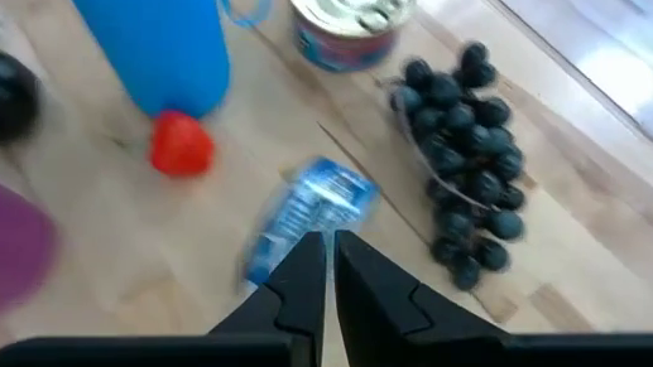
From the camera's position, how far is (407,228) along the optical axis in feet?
0.853

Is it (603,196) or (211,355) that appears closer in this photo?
(211,355)

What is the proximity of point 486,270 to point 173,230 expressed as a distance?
190 mm

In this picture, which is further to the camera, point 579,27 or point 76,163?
point 579,27

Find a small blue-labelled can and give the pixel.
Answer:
(306,223)

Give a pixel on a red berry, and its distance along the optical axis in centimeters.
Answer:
[182, 145], 23.9 centimeters

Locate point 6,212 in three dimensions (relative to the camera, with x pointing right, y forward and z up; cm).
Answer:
(-16.1, 19.4, -1.5)

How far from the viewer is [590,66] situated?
1.050 ft

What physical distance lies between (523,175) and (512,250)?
0.053m

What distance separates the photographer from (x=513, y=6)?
1.110ft

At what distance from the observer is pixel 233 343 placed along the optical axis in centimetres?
3.4

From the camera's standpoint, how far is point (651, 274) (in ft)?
0.857

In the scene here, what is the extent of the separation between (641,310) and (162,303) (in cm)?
27.9

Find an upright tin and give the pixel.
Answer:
[351, 10]

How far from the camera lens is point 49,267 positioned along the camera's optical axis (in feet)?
0.758

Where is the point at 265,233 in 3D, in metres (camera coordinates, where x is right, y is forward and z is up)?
(-0.026, 0.170, -0.021)

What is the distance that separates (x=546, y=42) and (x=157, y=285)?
1.078ft

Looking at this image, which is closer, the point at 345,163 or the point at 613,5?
the point at 345,163

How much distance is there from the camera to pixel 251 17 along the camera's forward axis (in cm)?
31.6

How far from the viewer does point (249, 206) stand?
0.257 meters
